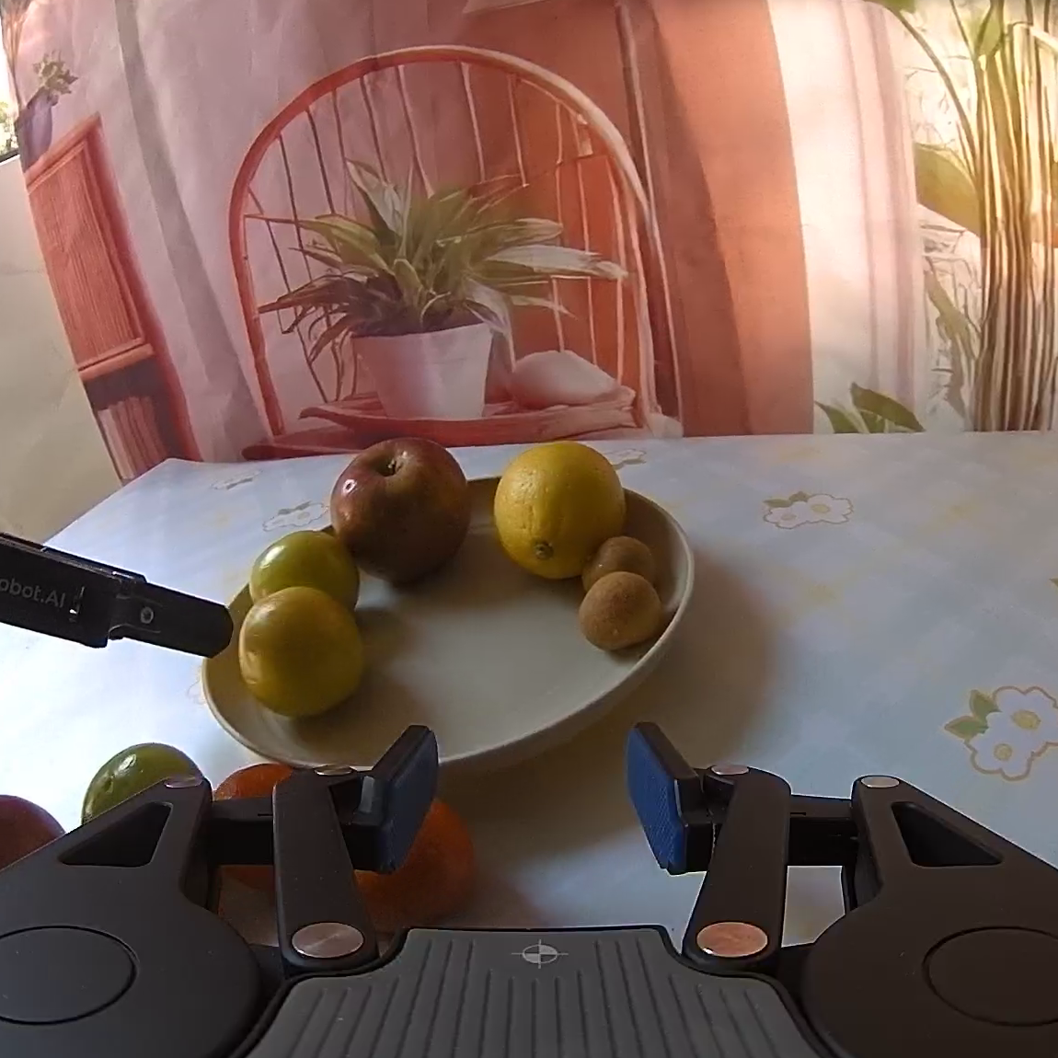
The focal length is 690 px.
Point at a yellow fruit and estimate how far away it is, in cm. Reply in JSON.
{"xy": [299, 650], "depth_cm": 22.1}
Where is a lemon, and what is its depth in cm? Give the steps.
Pixel: (560, 497)
Endpoints: (509, 555), (603, 458)
Size in pixels = √((603 − 509)² + (555 − 458)²) = 135 px
True size ≈ 5.5 cm
Distance = focal length × true size / size in pixels = 690 × 5.5 / 135 = 28.1 cm
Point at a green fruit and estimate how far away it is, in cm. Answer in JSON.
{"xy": [131, 771], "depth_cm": 17.4}
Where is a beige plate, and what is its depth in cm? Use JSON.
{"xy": [478, 655], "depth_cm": 25.7}
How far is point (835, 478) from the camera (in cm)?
33.6
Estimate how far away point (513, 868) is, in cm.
17.7
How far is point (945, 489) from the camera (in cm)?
30.6
